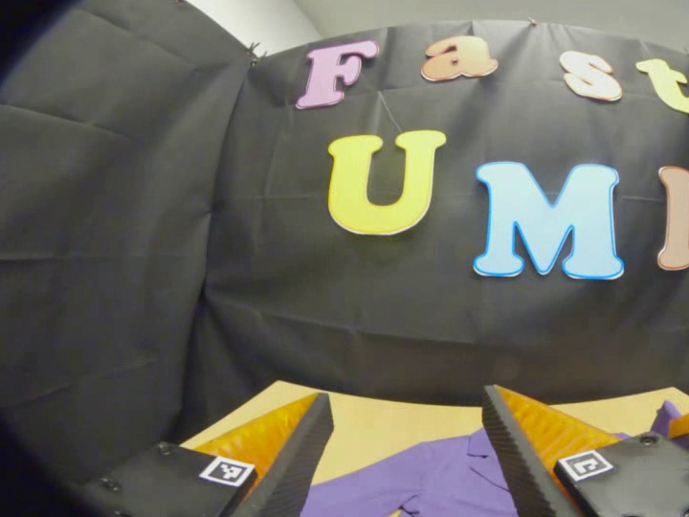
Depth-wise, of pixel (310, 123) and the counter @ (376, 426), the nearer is the counter @ (376, 426).
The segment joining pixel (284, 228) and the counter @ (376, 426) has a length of 74cm.
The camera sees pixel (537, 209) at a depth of 64cm.
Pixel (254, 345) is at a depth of 103cm.
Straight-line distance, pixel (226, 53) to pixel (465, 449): 212cm.
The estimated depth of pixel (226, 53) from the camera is 127cm.
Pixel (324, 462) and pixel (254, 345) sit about 65cm from each other.
